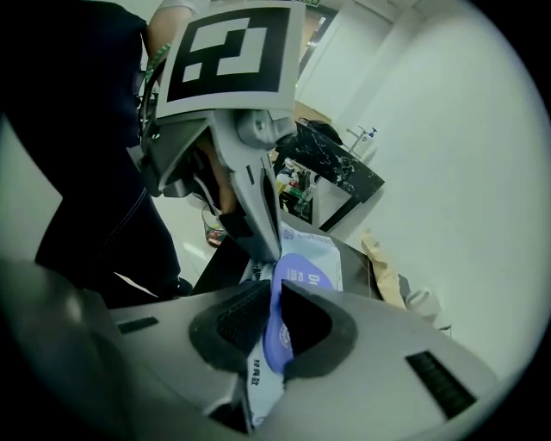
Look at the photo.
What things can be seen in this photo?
There is a person in dark clothing, a grey gripper with a black-and-white marker, a white and purple packet, a brown paper item and a dark marbled surface.
Range to point (x=202, y=160)?
Estimated at 8.3 cm.
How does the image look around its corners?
Dark, with a rounded fisheye edge.
Which one is less deep in the scene, point (x=273, y=243) or point (x=393, y=165)?
Point (x=273, y=243) is nearer.
quick q: the point near (x=314, y=256) under 10 cm from the cam?
No
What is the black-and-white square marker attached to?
The marker is on the grey gripper device held by the person.
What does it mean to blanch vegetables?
Boil them briefly, then cool them in ice water.
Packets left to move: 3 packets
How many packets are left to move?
There are 3 packets left to move.
